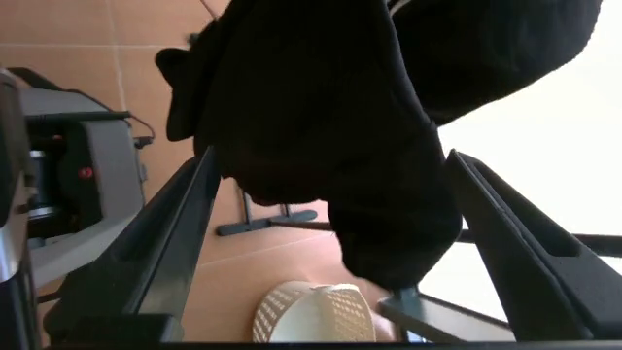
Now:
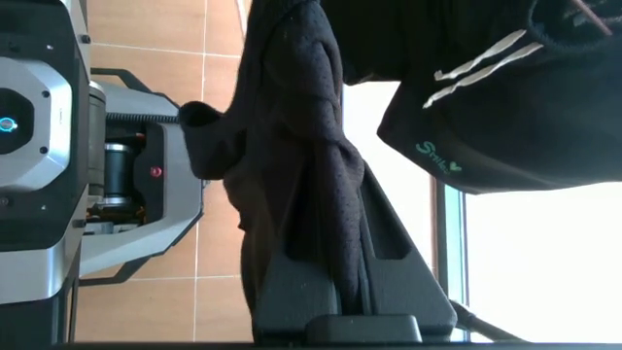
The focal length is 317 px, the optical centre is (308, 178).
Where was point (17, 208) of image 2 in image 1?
out of view
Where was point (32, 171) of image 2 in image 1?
out of view
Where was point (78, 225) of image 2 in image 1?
[20, 210]
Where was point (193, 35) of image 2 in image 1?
[99, 27]
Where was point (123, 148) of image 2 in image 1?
[40, 154]
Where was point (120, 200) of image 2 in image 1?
[48, 210]
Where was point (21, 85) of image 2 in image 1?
out of view
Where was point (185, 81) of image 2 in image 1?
[98, 76]
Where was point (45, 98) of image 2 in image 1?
out of view
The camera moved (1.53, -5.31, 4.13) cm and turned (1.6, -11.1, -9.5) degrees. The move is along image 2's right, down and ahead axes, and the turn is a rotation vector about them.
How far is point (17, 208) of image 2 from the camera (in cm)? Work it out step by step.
Same point in image 1: out of view, so can't triangulate
Depth ≈ 32.7 cm
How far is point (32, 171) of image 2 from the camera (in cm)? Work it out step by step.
Same point in image 1: out of view, so can't triangulate
Depth ≈ 32.7 cm
